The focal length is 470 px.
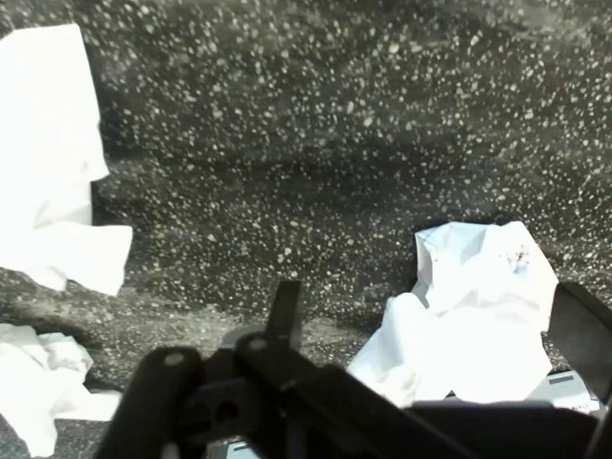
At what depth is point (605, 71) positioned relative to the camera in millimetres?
181

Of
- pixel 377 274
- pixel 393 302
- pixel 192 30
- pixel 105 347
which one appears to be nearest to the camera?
pixel 192 30

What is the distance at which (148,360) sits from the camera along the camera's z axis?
11.0cm

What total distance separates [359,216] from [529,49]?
10.3cm

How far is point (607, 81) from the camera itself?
183mm

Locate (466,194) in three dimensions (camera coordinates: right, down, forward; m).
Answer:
(0.077, -0.017, 0.219)

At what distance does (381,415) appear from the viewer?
3.26 inches

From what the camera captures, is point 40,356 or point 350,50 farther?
point 40,356

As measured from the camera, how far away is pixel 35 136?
0.628ft

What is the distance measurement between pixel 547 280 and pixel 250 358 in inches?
6.59

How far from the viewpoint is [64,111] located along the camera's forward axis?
190mm

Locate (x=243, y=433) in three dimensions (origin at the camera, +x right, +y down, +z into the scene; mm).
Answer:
(-15, 50, 116)

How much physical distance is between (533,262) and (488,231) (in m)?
0.025

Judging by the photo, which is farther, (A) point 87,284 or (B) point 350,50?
(A) point 87,284

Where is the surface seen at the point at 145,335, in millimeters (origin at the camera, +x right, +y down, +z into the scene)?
(-97, 64, 289)

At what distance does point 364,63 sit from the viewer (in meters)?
0.185

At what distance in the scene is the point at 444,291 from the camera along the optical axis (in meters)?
0.219

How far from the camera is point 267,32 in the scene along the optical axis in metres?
0.180

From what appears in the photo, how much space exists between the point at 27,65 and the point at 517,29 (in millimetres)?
186

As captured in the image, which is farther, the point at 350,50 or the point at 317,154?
the point at 317,154

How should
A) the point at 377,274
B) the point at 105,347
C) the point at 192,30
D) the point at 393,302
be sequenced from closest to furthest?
the point at 192,30
the point at 393,302
the point at 377,274
the point at 105,347

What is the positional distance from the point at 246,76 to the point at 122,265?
99 mm

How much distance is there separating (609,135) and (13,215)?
253 millimetres
